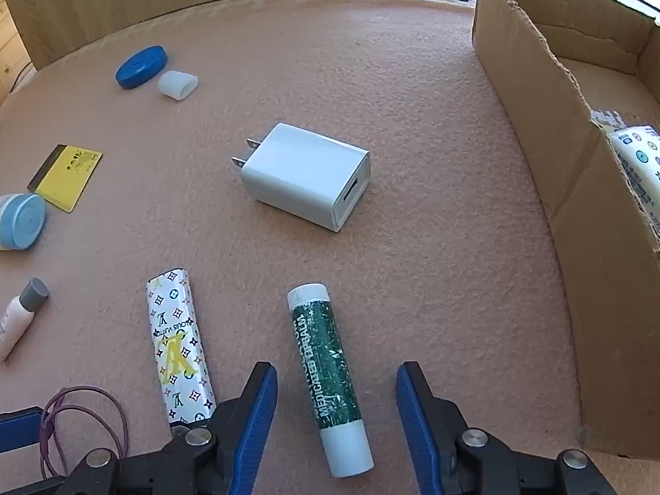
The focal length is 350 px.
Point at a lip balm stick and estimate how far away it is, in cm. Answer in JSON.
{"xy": [335, 405], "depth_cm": 10.9}
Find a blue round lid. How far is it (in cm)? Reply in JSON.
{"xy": [148, 63], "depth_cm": 21.2}
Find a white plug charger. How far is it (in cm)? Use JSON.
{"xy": [310, 175], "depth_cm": 13.2}
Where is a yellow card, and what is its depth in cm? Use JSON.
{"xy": [63, 175], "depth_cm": 19.5}
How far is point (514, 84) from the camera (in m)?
0.135
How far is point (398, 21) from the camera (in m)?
0.202
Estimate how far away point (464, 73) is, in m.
0.174
